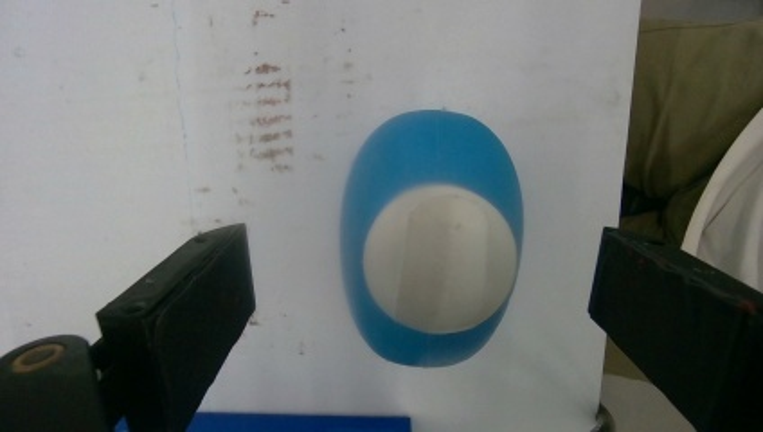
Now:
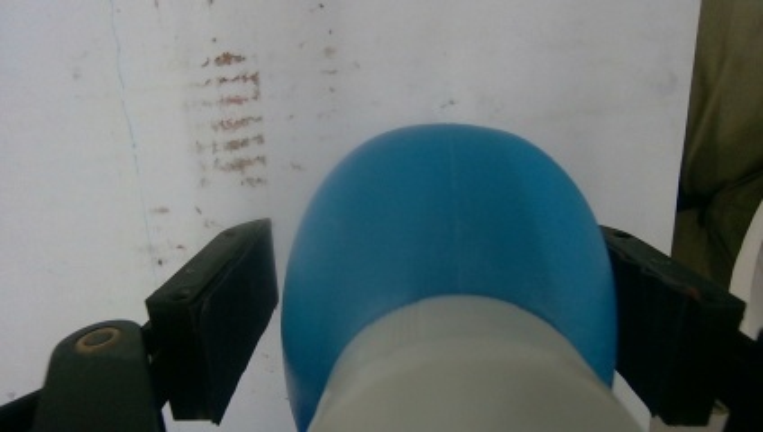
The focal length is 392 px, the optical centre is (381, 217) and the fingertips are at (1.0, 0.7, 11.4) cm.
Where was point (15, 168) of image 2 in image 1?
[85, 152]
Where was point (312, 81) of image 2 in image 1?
[333, 89]
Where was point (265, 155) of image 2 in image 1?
[292, 147]
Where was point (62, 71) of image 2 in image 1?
[130, 74]
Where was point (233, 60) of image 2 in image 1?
[270, 69]
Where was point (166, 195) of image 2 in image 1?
[208, 177]
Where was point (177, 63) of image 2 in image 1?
[224, 71]
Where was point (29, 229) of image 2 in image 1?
[92, 203]
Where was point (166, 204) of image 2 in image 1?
[208, 184]
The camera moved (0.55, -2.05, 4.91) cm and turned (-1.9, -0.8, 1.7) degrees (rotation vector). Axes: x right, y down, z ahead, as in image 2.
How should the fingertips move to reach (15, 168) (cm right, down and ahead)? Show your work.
Match in image 1: (85, 152)
Lens distortion: small
With the camera's turn undone = (85, 152) rotated by (1.9, 0.8, -1.7) degrees = (90, 148)
Parallax in x = 90 - 15 = 75 px
Pixels from centre = 90 - 381 = -291 px
Depth = (focal length · move right - pixels from centre · move ahead) / parallax = (392 · 0.55 - (-291) · 4.91) / 75 = (215.6 - (-1428.81)) / 75 = 1644.41 / 75 = 21.9 cm
Right of the camera ≈ -20.7 cm
Down from the camera ≈ -2.8 cm
From the fingertips = (right, down, depth) - fingertips = (-20.7, -2.8, 21.9) - (1.0, 0.7, 11.4) = (-21.7, -3.5, 10.5) cm
Between the fingers? no
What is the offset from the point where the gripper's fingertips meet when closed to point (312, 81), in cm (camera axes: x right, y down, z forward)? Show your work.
Match in image 1: (333, 89)
Lens distortion: small
With the camera's turn undone = (333, 89) rotated by (1.9, 0.8, -1.7) degrees = (334, 76)
Parallax in x = 334 - 312 = 22 px
Pixels from centre = 334 - 381 = -47 px
Depth = (focal length · move right - pixels from centre · move ahead) / parallax = (392 · 0.55 - (-47) · 4.91) / 22 = (215.6 - (-230.77)) / 22 = 446.37 / 22 = 20.3 cm
Right of the camera = (x - centre x) · depth / focal length = (312 - 381) · 20.3 / 392 = -3.6 cm
Down from the camera = (y - centre y) · depth / focal length = (81 - 217) · 20.3 / 392 = -7.0 cm
From the fingertips = (right, down, depth) - fingertips = (-3.6, -7.0, 20.3) - (1.0, 0.7, 11.4) = (-4.6, -7.7, 8.9) cm
Between the fingers? no
